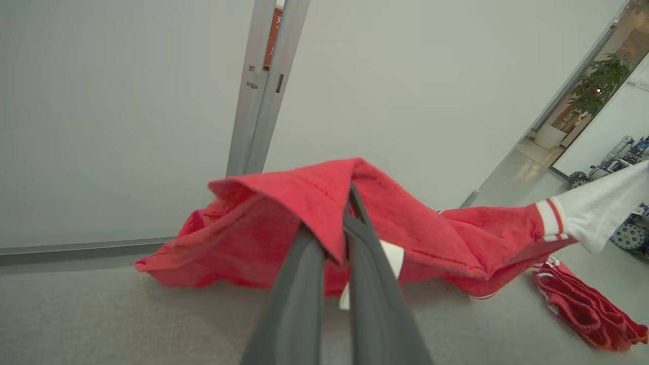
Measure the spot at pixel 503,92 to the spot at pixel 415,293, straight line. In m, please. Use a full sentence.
Measured point to point, the spot at pixel 503,92 and the spot at pixel 415,293 are 0.664 m apart.
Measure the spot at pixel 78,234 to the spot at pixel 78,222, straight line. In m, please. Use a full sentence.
Measured point to point, the spot at pixel 78,234 and the spot at pixel 78,222 are 0.035 m apart.
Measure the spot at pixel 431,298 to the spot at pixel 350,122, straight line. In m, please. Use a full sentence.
Measured point to point, the spot at pixel 431,298 and the spot at pixel 350,122 are 0.379 m apart.
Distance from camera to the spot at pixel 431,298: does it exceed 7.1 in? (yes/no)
Yes.
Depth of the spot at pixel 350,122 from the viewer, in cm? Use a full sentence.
The camera sees the spot at pixel 350,122 at a depth of 56.3 cm.
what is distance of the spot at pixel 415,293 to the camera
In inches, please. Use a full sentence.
The distance from the camera to the spot at pixel 415,293 is 12.8 in.
